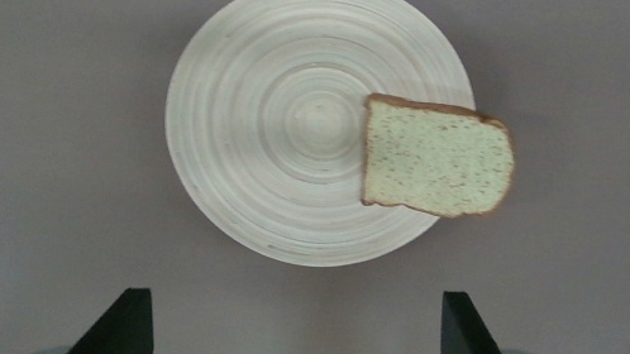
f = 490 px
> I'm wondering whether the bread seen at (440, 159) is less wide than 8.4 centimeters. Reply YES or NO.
NO
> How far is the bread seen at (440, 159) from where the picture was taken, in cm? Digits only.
46.3
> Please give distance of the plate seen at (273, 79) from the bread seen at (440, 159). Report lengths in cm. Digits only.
17.8
